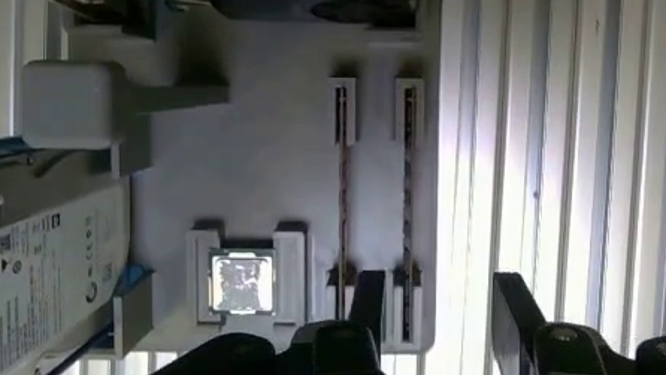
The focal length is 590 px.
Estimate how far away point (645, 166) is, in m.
0.340
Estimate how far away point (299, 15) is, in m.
0.284
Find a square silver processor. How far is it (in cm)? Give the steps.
Location: (241, 272)
Opposite edges: (241, 250), (241, 314)
Apparent span = 314 - 250 = 64 px
Real span ~ 3.6 cm
Distance from the camera = focal length * real span / apparent span = 590 * 3.6 / 64 = 33.2 cm
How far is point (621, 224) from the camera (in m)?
0.342
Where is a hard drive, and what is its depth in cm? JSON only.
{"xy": [26, 233], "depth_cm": 24.0}
